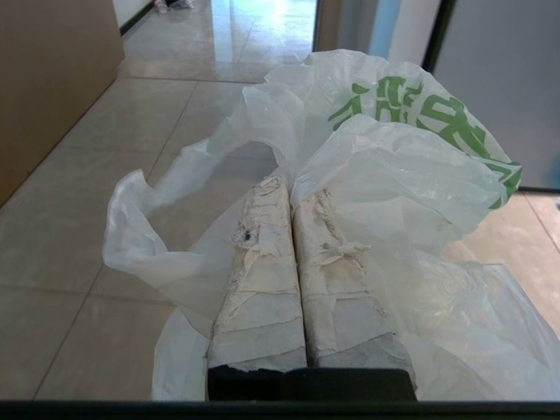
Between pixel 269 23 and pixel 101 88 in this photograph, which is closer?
pixel 101 88

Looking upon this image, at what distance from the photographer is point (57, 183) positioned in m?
1.187

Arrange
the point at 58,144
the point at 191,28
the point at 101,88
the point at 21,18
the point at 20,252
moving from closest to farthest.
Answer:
the point at 20,252
the point at 21,18
the point at 58,144
the point at 101,88
the point at 191,28

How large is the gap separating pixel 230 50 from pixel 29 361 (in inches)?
71.75

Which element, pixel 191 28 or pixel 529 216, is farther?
pixel 191 28

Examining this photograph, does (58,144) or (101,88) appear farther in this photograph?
(101,88)

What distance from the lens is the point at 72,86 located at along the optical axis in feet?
4.642

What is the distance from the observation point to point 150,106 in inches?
62.72

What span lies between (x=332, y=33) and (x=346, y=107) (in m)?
1.591

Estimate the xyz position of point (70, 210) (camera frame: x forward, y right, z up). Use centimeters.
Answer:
(109.8, -63.4, -0.3)

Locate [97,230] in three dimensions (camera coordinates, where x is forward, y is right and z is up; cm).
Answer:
(104.4, -52.2, -5.8)

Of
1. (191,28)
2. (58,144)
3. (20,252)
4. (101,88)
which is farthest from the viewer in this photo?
(191,28)

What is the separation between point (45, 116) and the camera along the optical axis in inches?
49.76

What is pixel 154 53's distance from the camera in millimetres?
2037

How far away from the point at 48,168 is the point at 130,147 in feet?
0.935

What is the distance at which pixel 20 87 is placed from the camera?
3.714 ft

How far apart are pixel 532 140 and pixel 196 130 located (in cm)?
111.0

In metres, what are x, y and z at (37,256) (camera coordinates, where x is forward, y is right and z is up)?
(0.966, -0.652, -0.125)

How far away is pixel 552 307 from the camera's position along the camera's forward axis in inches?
36.94

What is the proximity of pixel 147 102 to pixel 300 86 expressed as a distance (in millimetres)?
1595

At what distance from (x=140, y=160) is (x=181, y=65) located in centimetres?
84.9

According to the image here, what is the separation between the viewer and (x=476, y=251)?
105.5cm

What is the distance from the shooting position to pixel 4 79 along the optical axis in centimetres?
106.9
